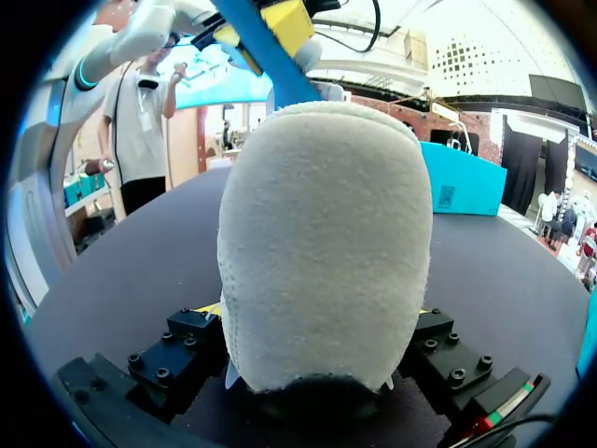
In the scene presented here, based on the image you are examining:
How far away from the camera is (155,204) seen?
35.1cm

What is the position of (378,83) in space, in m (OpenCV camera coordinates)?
(2.093, -4.573, 4.647)

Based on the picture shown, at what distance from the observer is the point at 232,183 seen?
0.176ft

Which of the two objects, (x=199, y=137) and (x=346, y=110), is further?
(x=199, y=137)

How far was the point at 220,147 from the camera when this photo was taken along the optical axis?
3.95 meters

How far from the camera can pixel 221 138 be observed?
12.687 ft

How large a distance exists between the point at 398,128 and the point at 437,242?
0.813ft

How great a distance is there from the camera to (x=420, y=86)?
14.360 feet

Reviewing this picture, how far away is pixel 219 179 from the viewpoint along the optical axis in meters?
0.56

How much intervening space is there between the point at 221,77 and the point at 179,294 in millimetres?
1543

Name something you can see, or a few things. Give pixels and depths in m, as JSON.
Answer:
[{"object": "shoe", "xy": [322, 243], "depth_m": 0.047}]

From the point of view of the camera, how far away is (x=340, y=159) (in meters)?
0.05

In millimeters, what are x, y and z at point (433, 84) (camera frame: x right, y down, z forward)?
(3840, -4573, 4008)

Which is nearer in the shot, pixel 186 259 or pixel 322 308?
pixel 322 308

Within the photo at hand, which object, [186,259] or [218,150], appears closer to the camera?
[186,259]

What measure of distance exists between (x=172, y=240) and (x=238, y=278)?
0.783ft

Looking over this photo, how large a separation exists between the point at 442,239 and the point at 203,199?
457mm

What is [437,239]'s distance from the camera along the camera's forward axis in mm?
248
